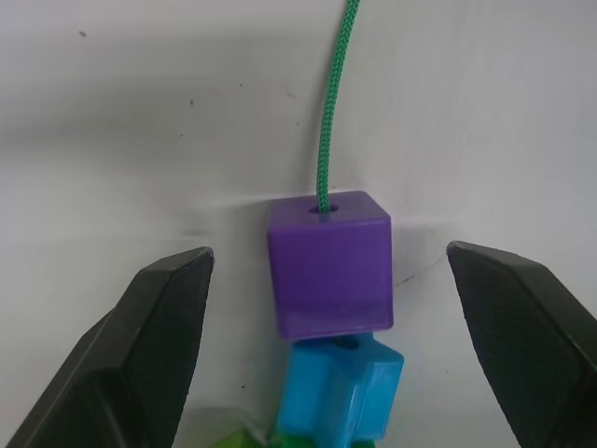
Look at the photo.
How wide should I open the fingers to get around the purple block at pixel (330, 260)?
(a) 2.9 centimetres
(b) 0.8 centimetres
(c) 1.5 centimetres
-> (a)
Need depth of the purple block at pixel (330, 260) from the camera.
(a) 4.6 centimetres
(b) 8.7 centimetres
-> (b)
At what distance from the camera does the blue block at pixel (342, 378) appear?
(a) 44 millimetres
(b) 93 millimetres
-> (b)
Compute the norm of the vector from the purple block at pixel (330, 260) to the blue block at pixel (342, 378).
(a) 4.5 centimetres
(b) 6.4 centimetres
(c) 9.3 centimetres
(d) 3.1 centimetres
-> (d)
